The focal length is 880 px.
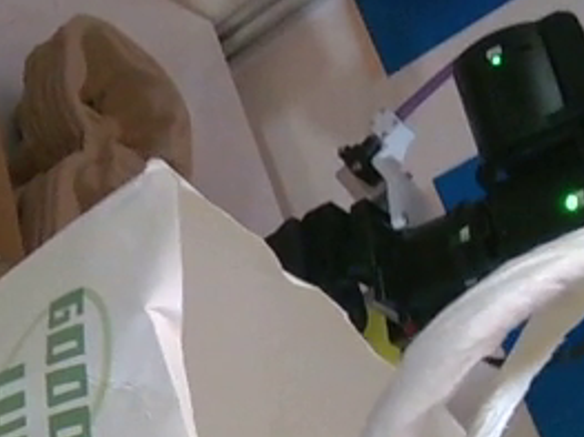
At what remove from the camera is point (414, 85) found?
33.14 inches

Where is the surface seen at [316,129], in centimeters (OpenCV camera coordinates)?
(2.3, -8.6, 88.5)

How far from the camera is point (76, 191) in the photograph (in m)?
0.459

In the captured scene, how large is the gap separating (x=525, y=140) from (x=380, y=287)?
10.1 cm

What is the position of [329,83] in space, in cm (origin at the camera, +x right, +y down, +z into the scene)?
(3.5, -13.1, 88.6)

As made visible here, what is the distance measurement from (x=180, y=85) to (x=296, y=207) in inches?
7.22

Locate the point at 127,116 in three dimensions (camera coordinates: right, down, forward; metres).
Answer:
(-0.105, -0.064, 0.561)

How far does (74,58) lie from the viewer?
0.495m

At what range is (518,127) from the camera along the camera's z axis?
44.6cm

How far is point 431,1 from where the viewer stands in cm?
84.5

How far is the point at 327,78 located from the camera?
88.8 cm

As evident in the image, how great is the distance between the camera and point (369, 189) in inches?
20.72

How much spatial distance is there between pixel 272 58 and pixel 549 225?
54.2 cm

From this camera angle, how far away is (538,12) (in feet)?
2.605

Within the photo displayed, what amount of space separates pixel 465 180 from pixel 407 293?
0.361 m

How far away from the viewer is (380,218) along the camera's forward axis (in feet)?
1.601
